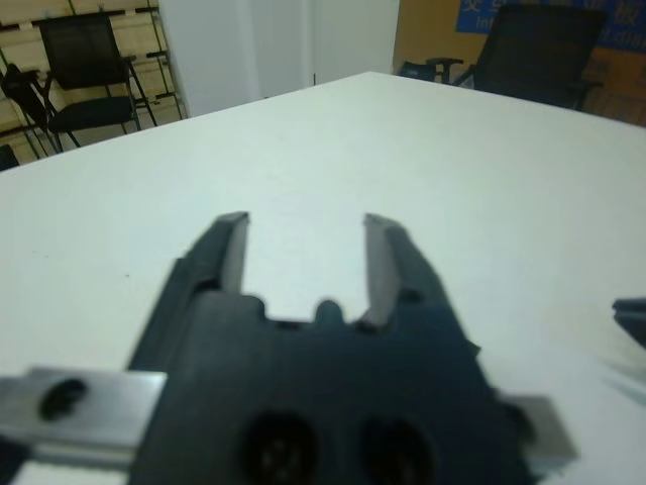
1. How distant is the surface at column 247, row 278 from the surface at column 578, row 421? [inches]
9.4 inches
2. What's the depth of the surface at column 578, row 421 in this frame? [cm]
16.4 centimeters
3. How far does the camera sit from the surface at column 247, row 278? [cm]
26.0 centimeters
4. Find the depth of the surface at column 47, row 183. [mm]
404 millimeters
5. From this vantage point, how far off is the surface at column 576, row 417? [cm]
16.5 centimeters
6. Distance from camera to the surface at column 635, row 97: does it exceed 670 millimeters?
yes
